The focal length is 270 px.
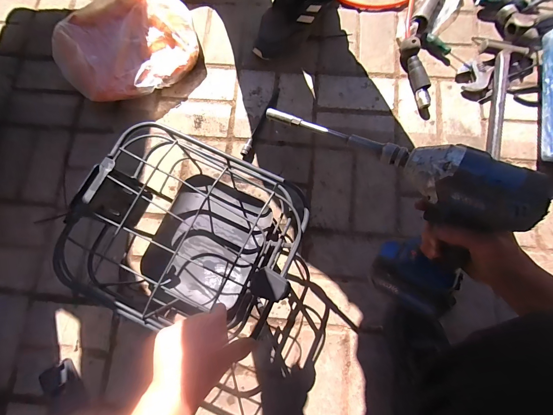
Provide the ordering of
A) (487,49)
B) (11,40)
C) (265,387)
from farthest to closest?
(11,40) > (487,49) > (265,387)

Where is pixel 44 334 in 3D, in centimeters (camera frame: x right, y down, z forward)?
(-50.1, 27.3, 57.8)

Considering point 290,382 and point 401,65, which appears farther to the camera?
point 401,65

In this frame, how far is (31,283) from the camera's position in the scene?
0.581 meters

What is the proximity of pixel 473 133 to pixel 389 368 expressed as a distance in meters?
0.545

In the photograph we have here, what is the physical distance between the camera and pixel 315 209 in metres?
0.606

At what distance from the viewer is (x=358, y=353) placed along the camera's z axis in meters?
0.556

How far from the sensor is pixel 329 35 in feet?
2.258

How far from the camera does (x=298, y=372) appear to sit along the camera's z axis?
0.541 m

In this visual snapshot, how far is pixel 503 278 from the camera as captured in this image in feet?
0.973

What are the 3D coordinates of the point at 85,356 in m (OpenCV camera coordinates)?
(-0.401, 0.313, 0.562)

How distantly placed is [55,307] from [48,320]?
0.030 meters

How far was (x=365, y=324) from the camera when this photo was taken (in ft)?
1.828

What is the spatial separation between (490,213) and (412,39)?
0.556m

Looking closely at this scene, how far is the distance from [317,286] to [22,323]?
637 mm

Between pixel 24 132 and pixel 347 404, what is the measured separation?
3.185ft

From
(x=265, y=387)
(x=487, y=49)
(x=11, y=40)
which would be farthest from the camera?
(x=11, y=40)

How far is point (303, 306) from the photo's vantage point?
0.565 meters

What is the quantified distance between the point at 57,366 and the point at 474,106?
1078mm

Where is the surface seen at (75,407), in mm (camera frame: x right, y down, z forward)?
(-411, 410, 549)

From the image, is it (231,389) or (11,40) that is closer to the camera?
(231,389)

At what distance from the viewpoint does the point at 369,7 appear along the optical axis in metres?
0.700

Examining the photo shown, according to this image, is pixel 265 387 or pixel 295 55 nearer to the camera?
pixel 265 387
